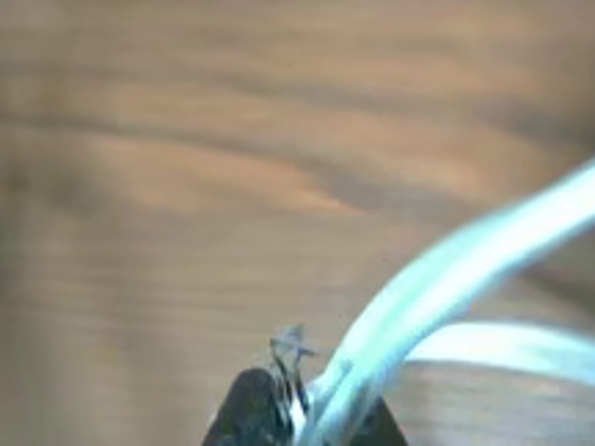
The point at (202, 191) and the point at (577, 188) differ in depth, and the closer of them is the point at (577, 188).
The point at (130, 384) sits 213 millimetres from the camera.
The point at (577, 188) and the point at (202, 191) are 85 millimetres apart.
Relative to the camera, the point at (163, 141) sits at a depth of 217 millimetres.
